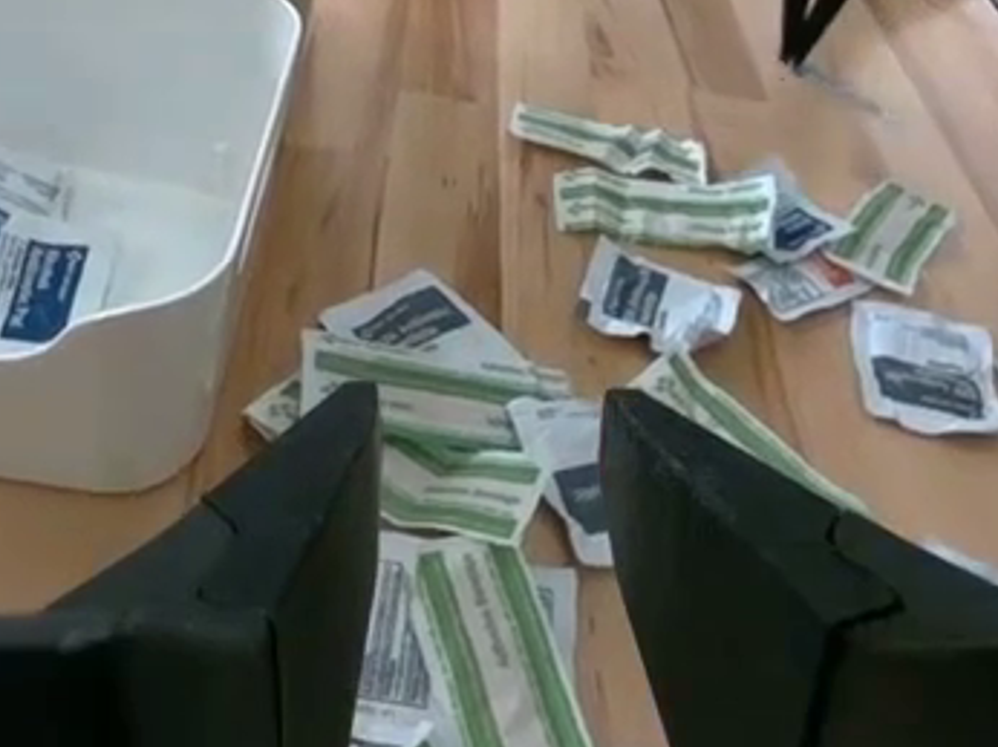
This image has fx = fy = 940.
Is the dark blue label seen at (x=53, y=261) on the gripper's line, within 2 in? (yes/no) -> no
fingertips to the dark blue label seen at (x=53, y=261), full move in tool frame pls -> left: 4.8 in, down: 1.4 in, forward: 6.7 in
